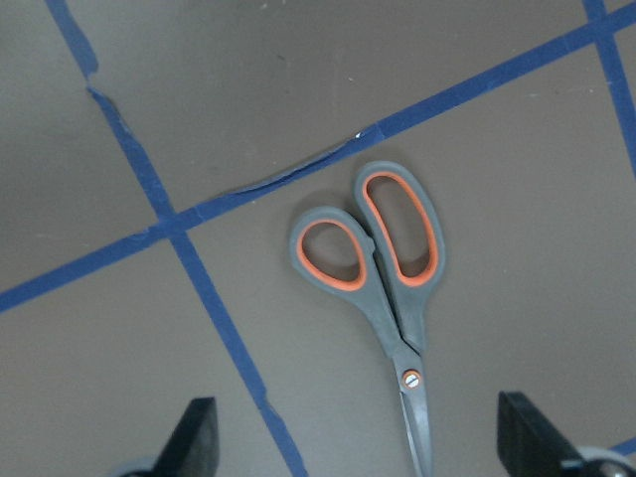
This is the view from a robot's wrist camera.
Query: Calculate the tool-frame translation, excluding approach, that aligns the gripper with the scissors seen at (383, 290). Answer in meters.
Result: 0.021 meters to the right and 0.022 meters up
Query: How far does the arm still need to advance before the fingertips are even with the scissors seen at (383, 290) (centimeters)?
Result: 8.9 centimeters
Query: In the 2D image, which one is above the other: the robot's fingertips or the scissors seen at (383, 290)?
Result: the scissors seen at (383, 290)
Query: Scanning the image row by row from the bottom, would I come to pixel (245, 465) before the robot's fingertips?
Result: yes
